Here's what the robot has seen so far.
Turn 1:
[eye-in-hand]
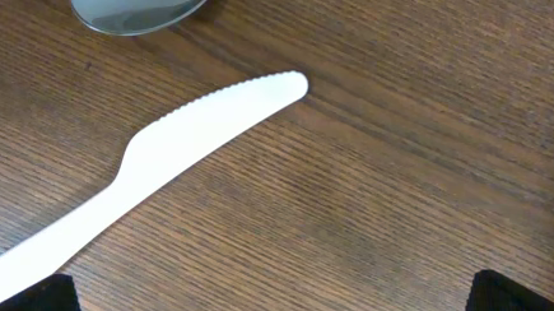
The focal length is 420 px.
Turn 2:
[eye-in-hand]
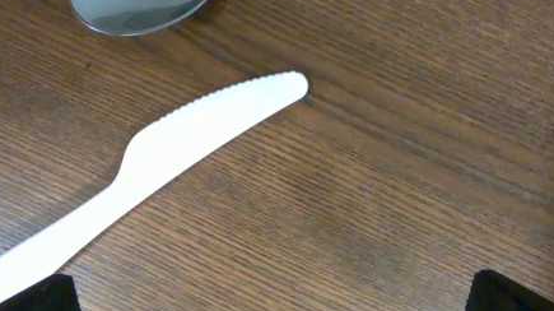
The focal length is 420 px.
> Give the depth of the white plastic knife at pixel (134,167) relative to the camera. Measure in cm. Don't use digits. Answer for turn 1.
sixteen centimetres
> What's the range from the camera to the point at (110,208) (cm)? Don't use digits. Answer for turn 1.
sixteen centimetres
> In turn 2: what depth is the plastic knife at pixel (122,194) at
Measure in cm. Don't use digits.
sixteen centimetres
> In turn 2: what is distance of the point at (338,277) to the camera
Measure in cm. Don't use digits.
sixteen centimetres
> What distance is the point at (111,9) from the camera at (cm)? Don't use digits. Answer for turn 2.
fourteen centimetres
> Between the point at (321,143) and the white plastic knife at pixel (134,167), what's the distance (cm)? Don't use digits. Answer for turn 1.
seven centimetres
